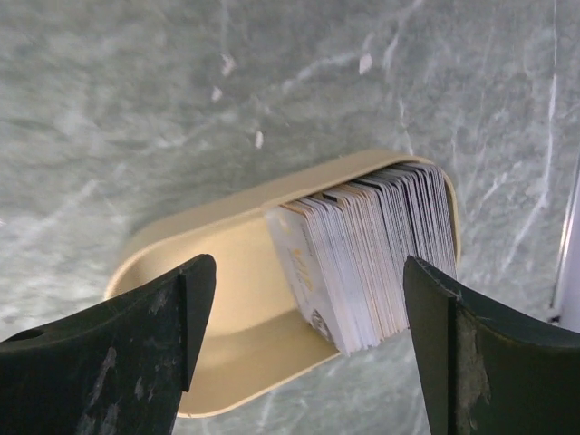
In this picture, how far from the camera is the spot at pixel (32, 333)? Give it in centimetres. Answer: It's 8.4 cm away.
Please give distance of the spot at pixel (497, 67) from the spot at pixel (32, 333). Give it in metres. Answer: My estimate is 0.281 m.
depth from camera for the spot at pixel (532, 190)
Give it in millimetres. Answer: Close to 293 mm.
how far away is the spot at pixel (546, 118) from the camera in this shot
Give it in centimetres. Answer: Roughly 27.6 cm.
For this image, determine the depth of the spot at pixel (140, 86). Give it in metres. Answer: Estimated at 0.193 m.
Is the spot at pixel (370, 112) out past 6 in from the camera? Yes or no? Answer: yes
